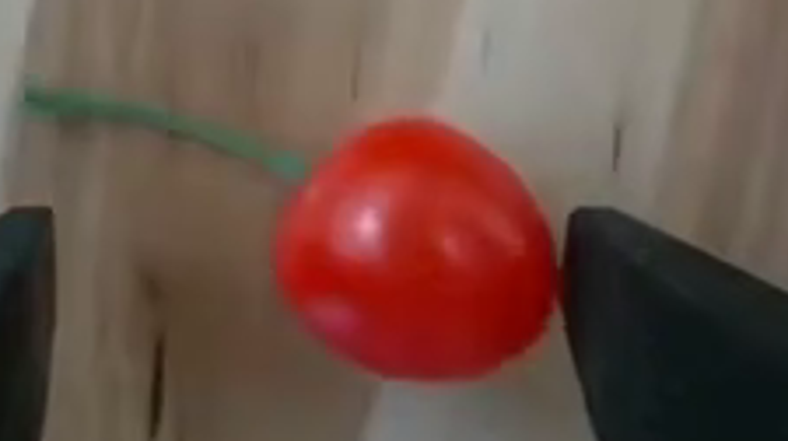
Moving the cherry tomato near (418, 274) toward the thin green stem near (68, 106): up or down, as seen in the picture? up
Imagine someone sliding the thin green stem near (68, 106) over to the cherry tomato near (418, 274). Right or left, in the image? right
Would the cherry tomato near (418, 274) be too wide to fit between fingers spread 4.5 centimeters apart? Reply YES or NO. NO
